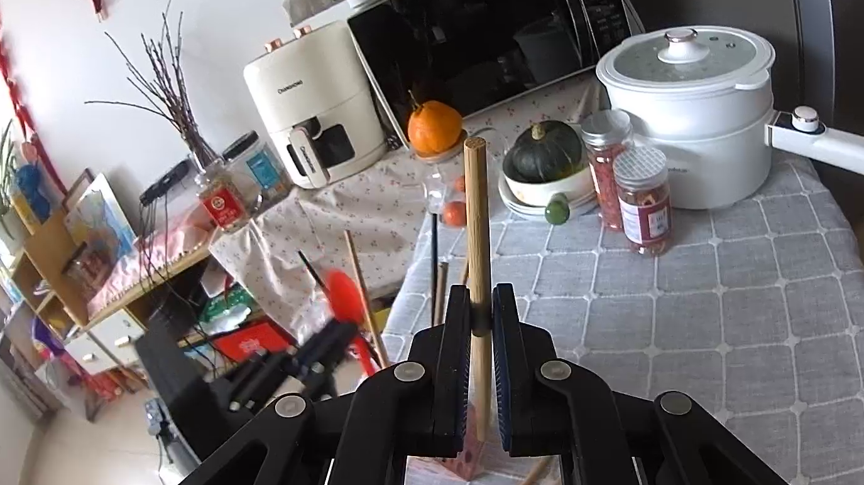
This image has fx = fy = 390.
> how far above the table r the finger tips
The fingertips are 24.6 cm off the table.
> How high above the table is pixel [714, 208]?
Relative to the table, the height of pixel [714, 208] is 0.0 cm.
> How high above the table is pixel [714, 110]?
Measured up from the table, pixel [714, 110] is at 14.7 cm.
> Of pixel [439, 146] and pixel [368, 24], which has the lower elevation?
The one that's lower is pixel [439, 146].
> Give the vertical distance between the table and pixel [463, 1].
Measured up from the table, pixel [463, 1] is at 30.4 cm.
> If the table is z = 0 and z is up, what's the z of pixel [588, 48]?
Pixel [588, 48] is 15.4 cm above the table.
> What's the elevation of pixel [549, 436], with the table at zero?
Pixel [549, 436] is 26.7 cm above the table.
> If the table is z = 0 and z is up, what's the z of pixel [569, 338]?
Pixel [569, 338] is 0.0 cm above the table.
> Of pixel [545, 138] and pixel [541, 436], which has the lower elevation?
Of pixel [545, 138] and pixel [541, 436], pixel [545, 138] is lower.
